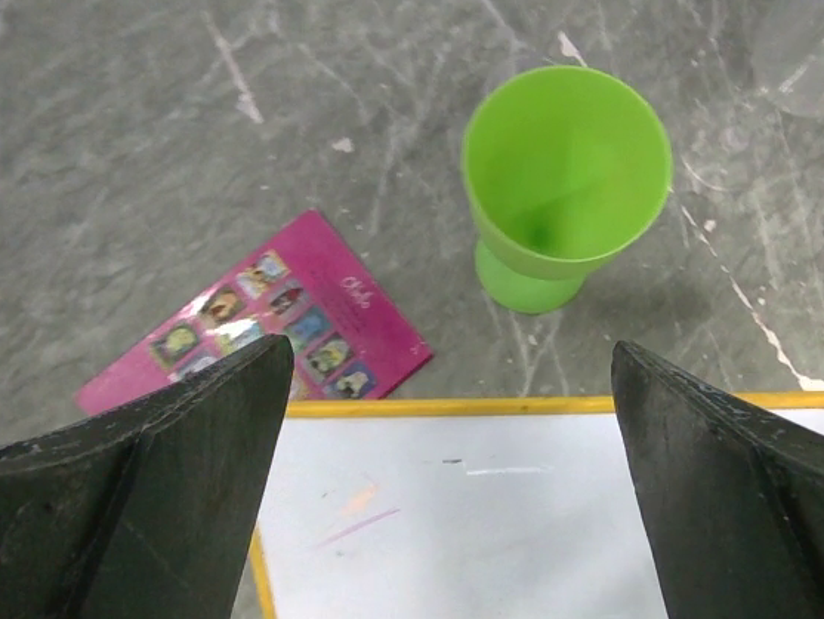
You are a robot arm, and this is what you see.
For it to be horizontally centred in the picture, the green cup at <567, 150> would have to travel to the left.
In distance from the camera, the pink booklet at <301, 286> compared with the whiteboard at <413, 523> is farther.
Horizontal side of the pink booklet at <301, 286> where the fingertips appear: right
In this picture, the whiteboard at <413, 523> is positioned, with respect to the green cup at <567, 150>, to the left.
